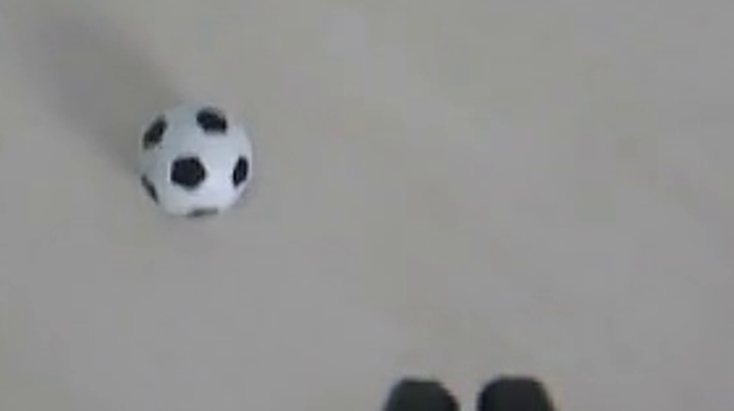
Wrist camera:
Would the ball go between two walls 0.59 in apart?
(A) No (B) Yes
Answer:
A
